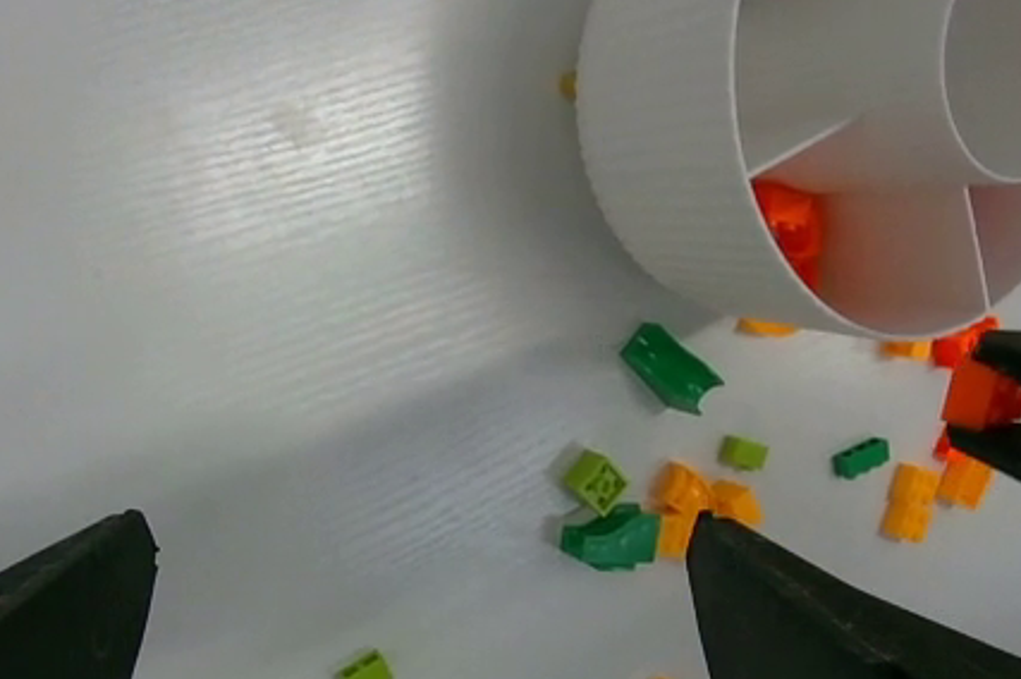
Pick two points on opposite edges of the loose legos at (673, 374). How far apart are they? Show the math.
Physical span: about 3.5 cm
Opposite edges: (629, 337), (702, 398)
Span in pixels = sqrt((702 - 629)^2 + (398 - 337)^2) = 95 px
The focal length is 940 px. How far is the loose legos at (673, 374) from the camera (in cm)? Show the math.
Depth = focal length * physical span / span in pixels = 940 * 3.5 / 95 = 34.6 cm
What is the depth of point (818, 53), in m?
0.252
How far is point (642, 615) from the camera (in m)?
0.365
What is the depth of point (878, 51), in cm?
23.6
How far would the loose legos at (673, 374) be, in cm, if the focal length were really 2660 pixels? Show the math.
Depth = focal length * physical span / span in pixels = 2660 * 3.5 / 95 = 98.0 cm
